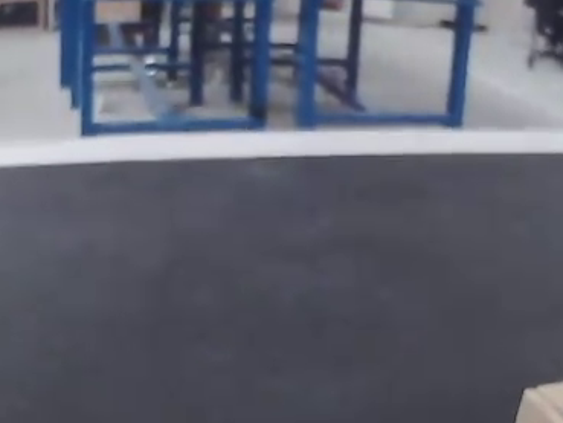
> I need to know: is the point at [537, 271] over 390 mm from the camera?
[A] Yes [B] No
A
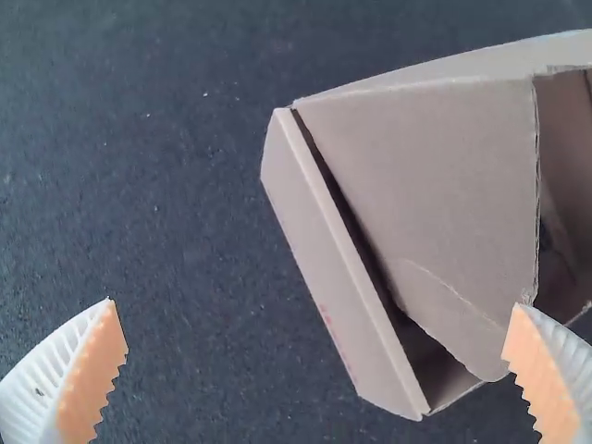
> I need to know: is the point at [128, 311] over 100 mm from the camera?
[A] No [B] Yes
B
